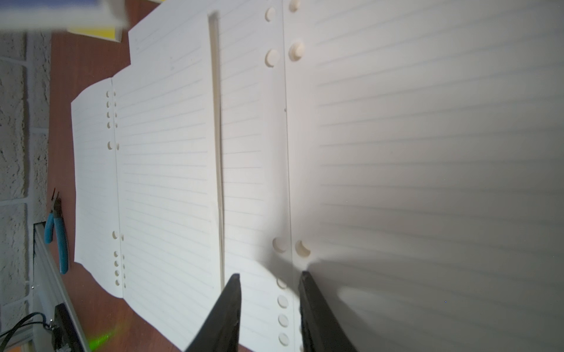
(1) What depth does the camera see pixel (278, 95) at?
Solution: approx. 9.6 centimeters
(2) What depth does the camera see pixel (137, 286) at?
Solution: approx. 18.6 centimeters
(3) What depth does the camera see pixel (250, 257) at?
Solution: approx. 11.2 centimeters
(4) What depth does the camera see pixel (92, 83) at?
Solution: approx. 21.5 centimeters
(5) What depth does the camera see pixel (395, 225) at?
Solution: approx. 7.4 centimeters
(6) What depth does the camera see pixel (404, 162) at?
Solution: approx. 7.1 centimeters
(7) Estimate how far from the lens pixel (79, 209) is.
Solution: approx. 26.4 centimeters
